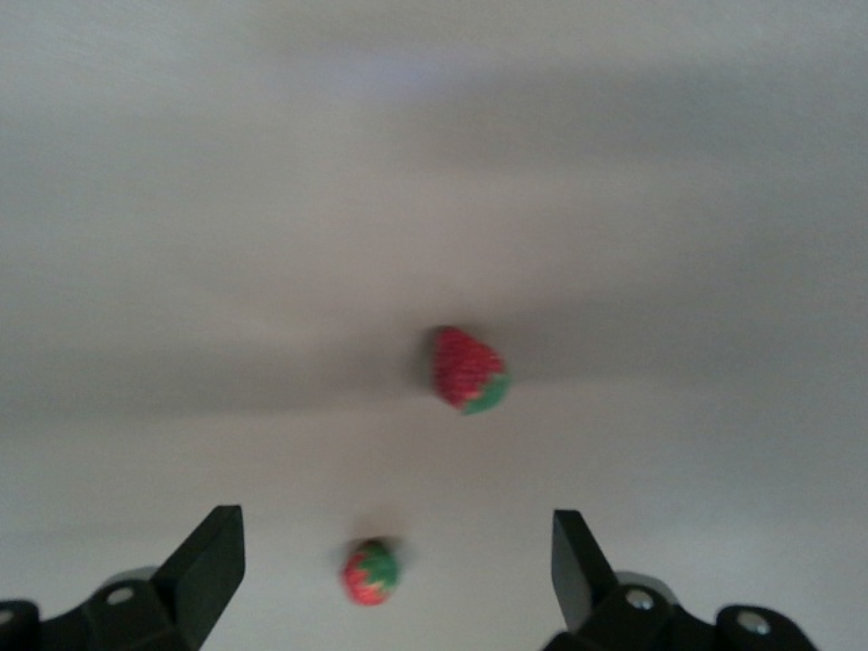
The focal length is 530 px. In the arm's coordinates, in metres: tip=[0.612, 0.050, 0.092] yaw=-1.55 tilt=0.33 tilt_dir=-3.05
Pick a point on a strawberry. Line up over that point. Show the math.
Strawberry: pixel (471, 379)
Going straight down, the gripper lands at: (407, 365)
Error right in the picture ~ 0.028 m
Error up in the picture ~ 0.004 m
Picture right, in the arm's axes = (cos(yaw), sin(yaw)) = (cos(-1.55), sin(-1.55)) = (0.021, -1.000)
Picture up, in the arm's axes = (-sin(yaw), cos(yaw)) = (1.000, 0.021)
Move = error right * picture right + error up * picture up = 0.028 * (0.021, -1.000) + 0.004 * (1.000, 0.021) = (0.005, -0.028) m
Target = tip + move = (0.612, 0.050) + (0.005, -0.028) = (0.617, 0.022) m
Distance to move = sqrt(0.005**2 + (-0.028)**2) = 0.028 m
Lined up to begin with (within 0.02 m)? 0.028 >= 0.02, so no
